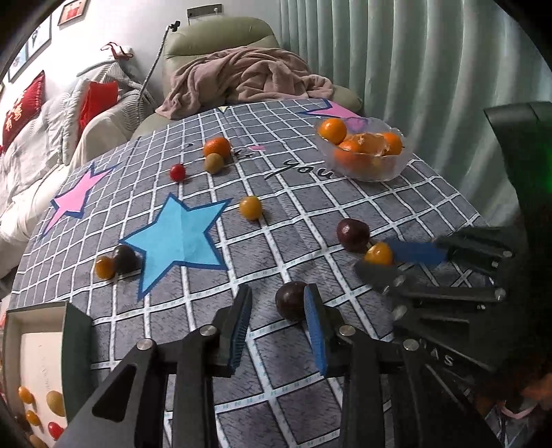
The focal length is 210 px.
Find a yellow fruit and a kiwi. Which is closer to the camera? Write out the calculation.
Yellow fruit: at (250, 207), depth ≈ 19.2 cm
Kiwi: at (213, 163), depth ≈ 24.9 cm
Depths: 19.2 < 24.9
Closer to the camera: yellow fruit
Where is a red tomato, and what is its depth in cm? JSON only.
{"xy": [177, 171], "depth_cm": 24.5}
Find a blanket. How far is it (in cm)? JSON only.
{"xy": [248, 76], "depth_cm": 67.5}
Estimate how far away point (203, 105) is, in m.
0.702
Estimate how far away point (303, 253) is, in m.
0.174
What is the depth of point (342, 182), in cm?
23.7
